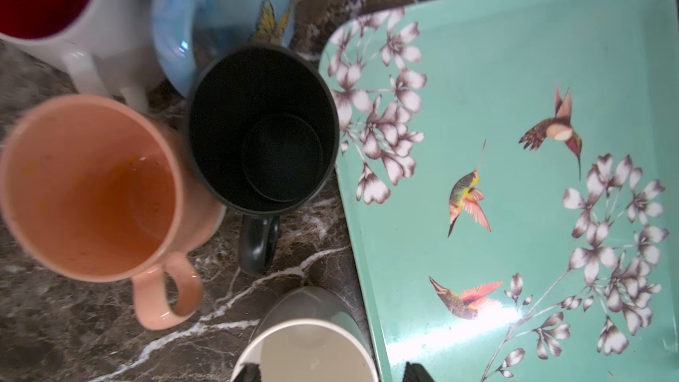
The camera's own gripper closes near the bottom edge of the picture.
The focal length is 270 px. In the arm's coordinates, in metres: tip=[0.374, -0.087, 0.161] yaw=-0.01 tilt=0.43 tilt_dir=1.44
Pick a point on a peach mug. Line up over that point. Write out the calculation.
Peach mug: at (87, 184)
Where the gripper would land: (327, 322)
Error right in the picture: about -0.158 m
Error up in the picture: about 0.072 m
Picture right, in the arm's axes = (cos(yaw), sin(yaw)) = (cos(-0.01), sin(-0.01)) = (1.000, -0.010)
Picture up, in the arm's axes = (-sin(yaw), cos(yaw)) = (0.010, 1.000)
Move = error right * picture right + error up * picture up = -0.158 * (1.000, -0.010) + 0.072 * (0.010, 1.000) = (-0.157, 0.074) m
Goal = tip + move = (0.374, -0.087) + (-0.157, 0.074) = (0.217, -0.013) m
Length of the move = sqrt((-0.157)^2 + 0.074^2) = 0.174 m
Lined up to begin with (within 0.02 m)? 0.174 >= 0.02, so no
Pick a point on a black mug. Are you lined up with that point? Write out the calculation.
Black mug: at (267, 129)
Where the gripper would land: (327, 322)
Error right in the picture: about -0.046 m
Error up in the picture: about 0.119 m
Picture right, in the arm's axes = (cos(yaw), sin(yaw)) = (cos(-0.01), sin(-0.01)) = (1.000, -0.010)
Picture up, in the arm's axes = (-sin(yaw), cos(yaw)) = (0.010, 1.000)
Move = error right * picture right + error up * picture up = -0.046 * (1.000, -0.010) + 0.119 * (0.010, 1.000) = (-0.045, 0.119) m
Goal = tip + move = (0.374, -0.087) + (-0.045, 0.119) = (0.329, 0.032) m
Length of the move = sqrt((-0.045)^2 + 0.119^2) = 0.127 m
Lined up (within 0.02 m)? 0.127 >= 0.02, so no
